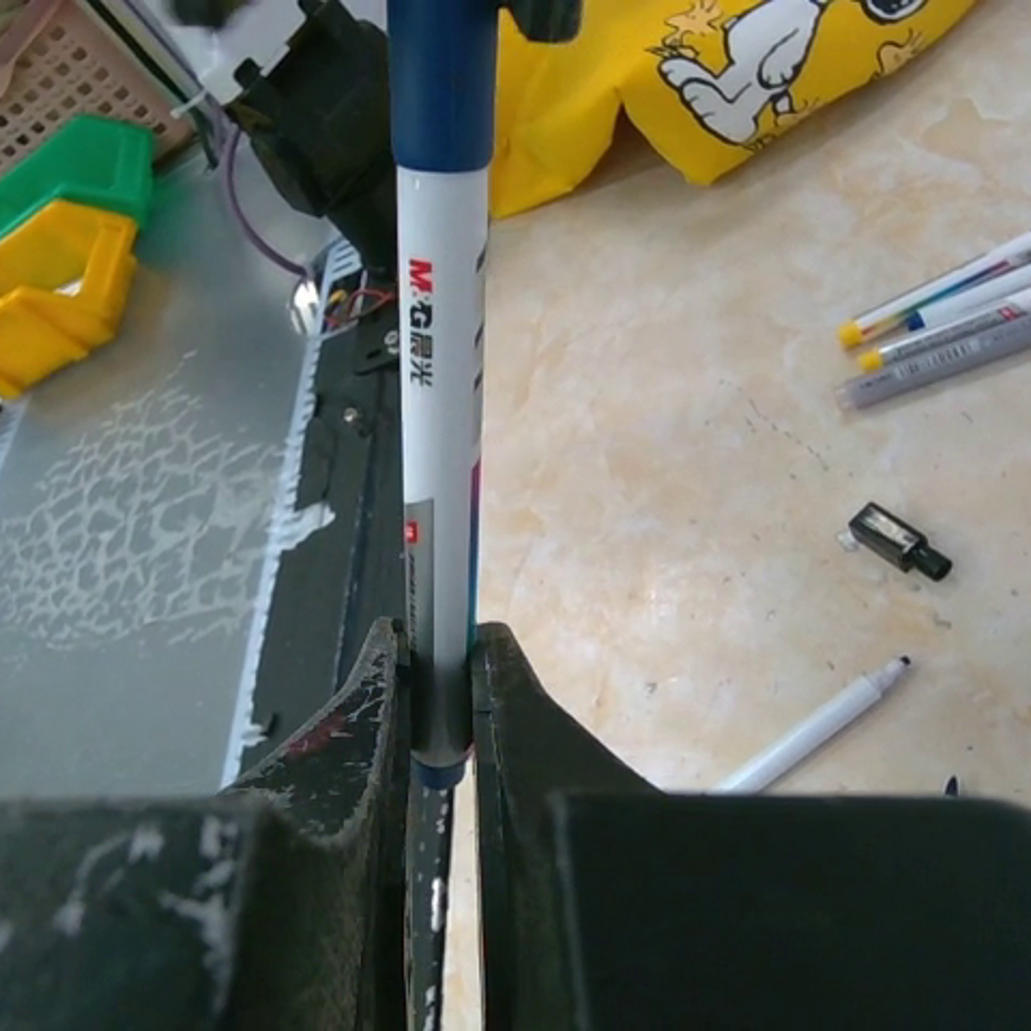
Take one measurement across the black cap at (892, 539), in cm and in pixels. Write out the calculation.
True size ≈ 3.5 cm
Endpoints: (855, 513), (943, 574)
Size in pixels = sqrt((943 - 855)^2 + (574 - 513)^2) = 107 px
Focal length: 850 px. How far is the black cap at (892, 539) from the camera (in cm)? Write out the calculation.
Distance = focal length * true size / size in pixels = 850 * 3.5 / 107 = 27.8 cm
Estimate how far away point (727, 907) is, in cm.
3.2
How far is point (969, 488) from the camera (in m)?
0.29
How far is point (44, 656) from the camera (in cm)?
53.4
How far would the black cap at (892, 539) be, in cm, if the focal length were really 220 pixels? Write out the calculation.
Distance = focal length * true size / size in pixels = 220 * 3.5 / 107 = 7.2 cm
